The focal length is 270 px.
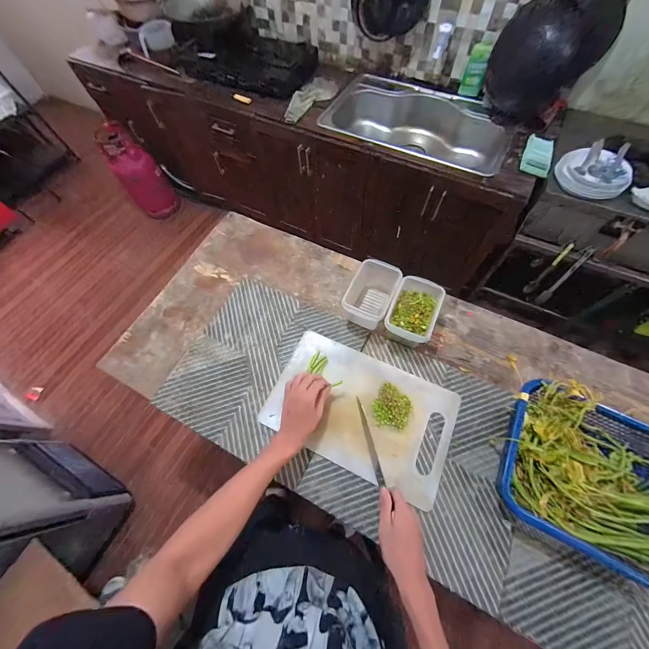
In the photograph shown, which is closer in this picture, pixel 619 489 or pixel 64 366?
pixel 619 489

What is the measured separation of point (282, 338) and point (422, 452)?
1.353 feet

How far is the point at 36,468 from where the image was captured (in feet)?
4.252

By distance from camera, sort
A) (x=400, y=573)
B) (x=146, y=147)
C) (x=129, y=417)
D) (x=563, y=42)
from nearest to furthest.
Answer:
1. (x=400, y=573)
2. (x=563, y=42)
3. (x=129, y=417)
4. (x=146, y=147)

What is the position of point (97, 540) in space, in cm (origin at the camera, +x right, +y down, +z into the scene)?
(-96.4, 91.7, 116.3)

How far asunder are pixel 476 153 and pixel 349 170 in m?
0.624

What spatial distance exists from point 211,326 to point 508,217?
1.211 meters

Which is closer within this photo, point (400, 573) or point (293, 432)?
point (400, 573)

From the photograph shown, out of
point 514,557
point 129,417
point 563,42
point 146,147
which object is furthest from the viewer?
point 146,147

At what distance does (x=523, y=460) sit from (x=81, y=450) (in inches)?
78.21

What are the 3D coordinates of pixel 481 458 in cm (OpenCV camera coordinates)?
(32.6, 27.9, 57.0)

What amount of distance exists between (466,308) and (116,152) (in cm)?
233.3

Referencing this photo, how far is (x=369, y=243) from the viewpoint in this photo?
1570mm

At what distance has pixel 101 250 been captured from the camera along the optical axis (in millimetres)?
2181

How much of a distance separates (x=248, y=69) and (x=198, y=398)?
1731mm

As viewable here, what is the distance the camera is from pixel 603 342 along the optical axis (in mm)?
1283

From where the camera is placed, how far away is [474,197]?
114.2 centimetres

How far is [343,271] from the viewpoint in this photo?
79.6cm

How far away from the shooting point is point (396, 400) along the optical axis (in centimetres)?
60.7

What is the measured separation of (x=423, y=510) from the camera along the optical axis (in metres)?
0.539

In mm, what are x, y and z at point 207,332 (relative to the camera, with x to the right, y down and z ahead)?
(-309, 22, 727)

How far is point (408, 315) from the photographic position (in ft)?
2.139
